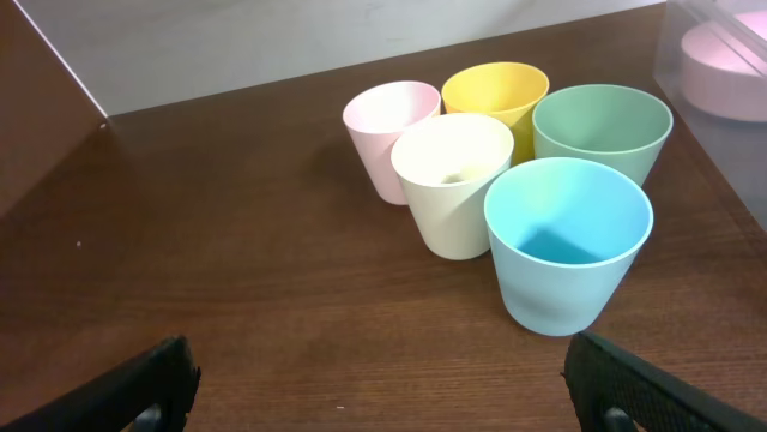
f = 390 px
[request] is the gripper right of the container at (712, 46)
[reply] Nope
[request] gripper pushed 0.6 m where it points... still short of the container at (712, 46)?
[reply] Nope
